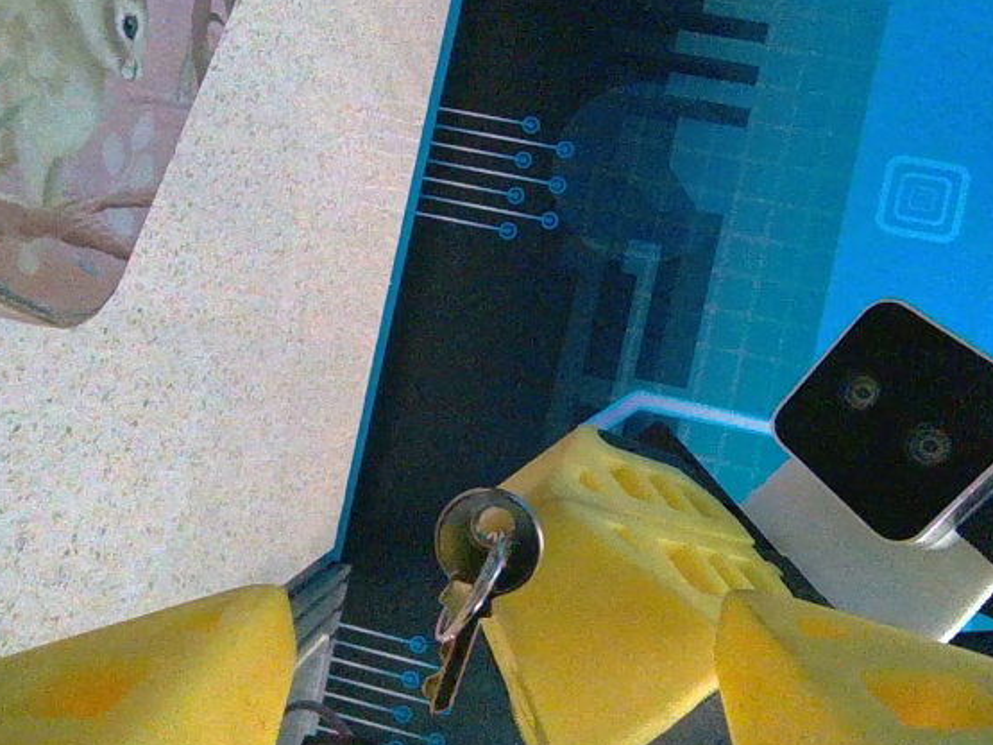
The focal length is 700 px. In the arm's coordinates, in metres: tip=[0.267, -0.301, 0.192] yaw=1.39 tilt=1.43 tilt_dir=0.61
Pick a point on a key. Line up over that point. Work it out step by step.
Key: pixel (491, 538)
Going straight down, the gripper lands at: (503, 622)
Error right in the picture ≈ 0.010 m
Error up in the picture ≈ 0.004 m
Picture right, in the arm's axes = (cos(yaw), sin(yaw)) = (cos(1.39), sin(1.39)) = (0.180, 0.984)
Picture up, in the arm's axes = (-sin(yaw), cos(yaw)) = (-0.984, 0.180)
Move = error right × picture right + error up × picture up = 0.010 × (0.180, 0.984) + 0.004 × (-0.984, 0.180) = (-0.002, 0.011) m
Goal = tip + move = (0.267, -0.301) + (-0.002, 0.011) = (0.265, -0.290) m
Length of the move = √((-0.002)² + 0.011²) = 0.011 m
Already lined up (within 0.02 m)? 0.011 < 0.02, so yes
